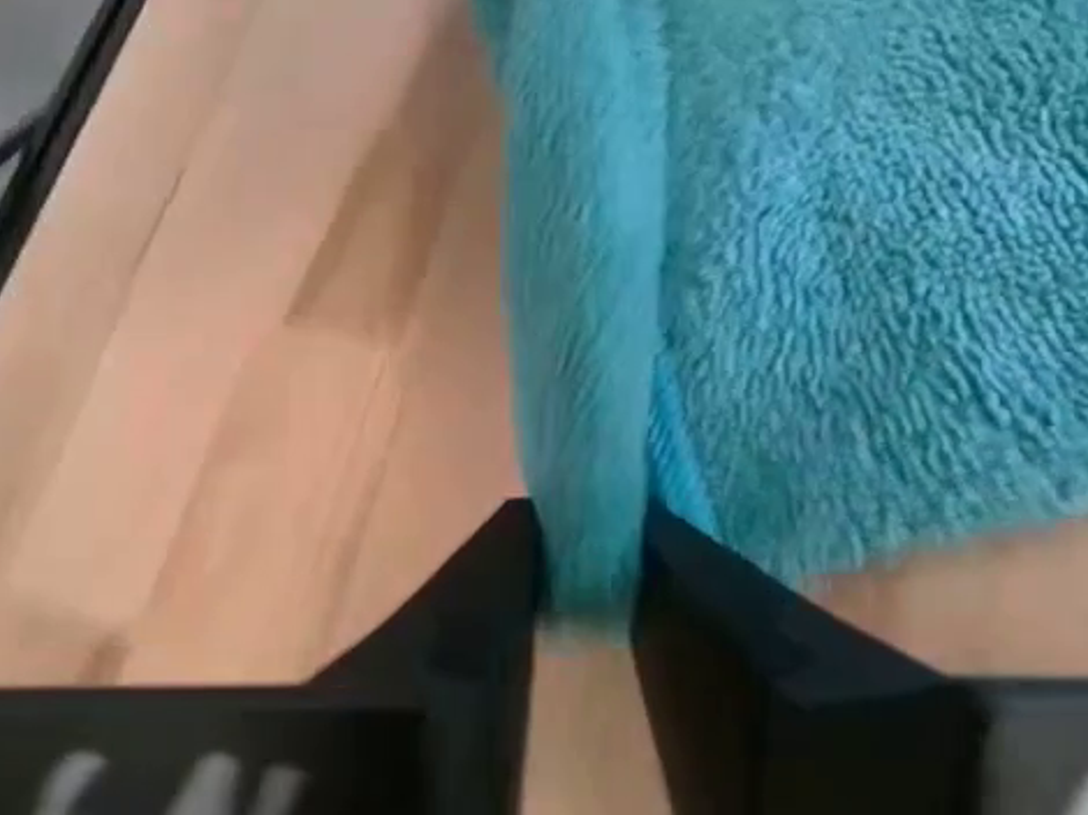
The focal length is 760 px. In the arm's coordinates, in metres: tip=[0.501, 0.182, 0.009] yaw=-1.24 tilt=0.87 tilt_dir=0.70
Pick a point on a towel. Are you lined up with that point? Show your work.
Towel: pixel (873, 209)
Spot straight below the gripper: (577, 530)
Offset right in the picture ≈ 0.047 m
Offset up in the picture ≈ 0.045 m
Picture right, in the arm's axes = (cos(yaw), sin(yaw)) = (cos(-1.24), sin(-1.24)) = (0.325, -0.946)
Picture up, in the arm's axes = (-sin(yaw), cos(yaw)) = (0.946, 0.325)
Move = offset right × picture right + offset up × picture up = 0.047 × (0.325, -0.946) + 0.045 × (0.946, 0.325) = (0.058, -0.030) m
New position = tip + move = (0.501, 0.182) + (0.058, -0.030) = (0.559, 0.152) m
Length of the move = √(0.058² + (-0.030)²) = 0.065 m
Lined up (within 0.02 m)? 0.065 ≥ 0.02, so no
